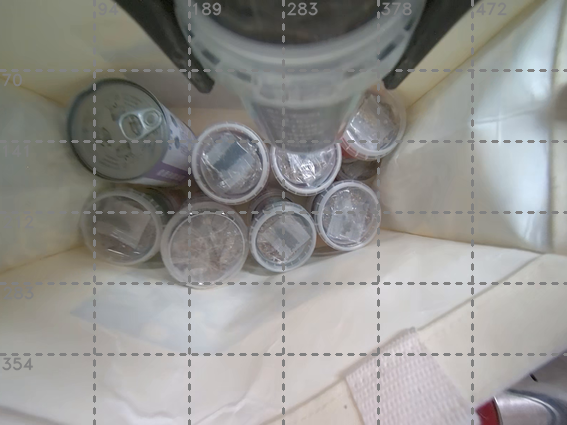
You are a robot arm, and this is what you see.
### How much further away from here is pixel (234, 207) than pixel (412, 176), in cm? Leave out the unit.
4.3

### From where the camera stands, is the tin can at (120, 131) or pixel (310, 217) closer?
tin can at (120, 131)

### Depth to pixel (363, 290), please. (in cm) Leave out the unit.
16.5

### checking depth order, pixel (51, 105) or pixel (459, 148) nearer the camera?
pixel (459, 148)

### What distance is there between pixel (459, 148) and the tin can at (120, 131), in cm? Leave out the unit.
24.9

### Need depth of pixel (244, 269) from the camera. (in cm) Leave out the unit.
26.4

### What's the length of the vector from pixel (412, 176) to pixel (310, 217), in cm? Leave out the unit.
10.0

